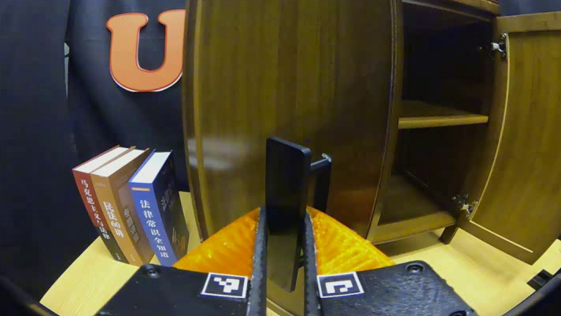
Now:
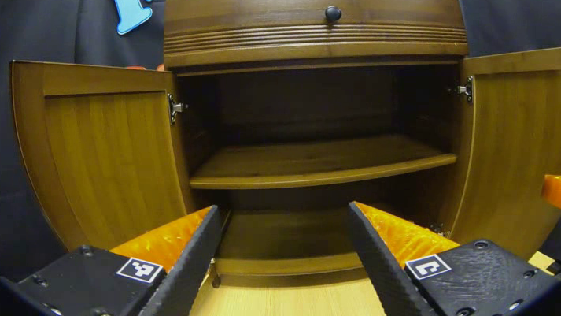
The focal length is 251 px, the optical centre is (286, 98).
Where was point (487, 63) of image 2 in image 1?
[520, 21]
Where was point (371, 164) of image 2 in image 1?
[406, 116]
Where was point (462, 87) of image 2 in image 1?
[495, 44]
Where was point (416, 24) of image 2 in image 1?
out of view
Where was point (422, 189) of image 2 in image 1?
[442, 159]
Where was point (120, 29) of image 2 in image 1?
out of view
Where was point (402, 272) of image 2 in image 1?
on the gripper
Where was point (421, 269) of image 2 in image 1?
on the gripper
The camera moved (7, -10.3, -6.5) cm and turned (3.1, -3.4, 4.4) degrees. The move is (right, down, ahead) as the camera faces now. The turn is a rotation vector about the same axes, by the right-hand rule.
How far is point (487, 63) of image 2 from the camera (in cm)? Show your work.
Same point in image 1: (520, 21)
Lens distortion: too large to triangulate
Depth ≈ 32.6 cm
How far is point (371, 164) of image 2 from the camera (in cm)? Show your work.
Same point in image 1: (406, 116)
Lens distortion: too large to triangulate
Depth ≈ 45.1 cm
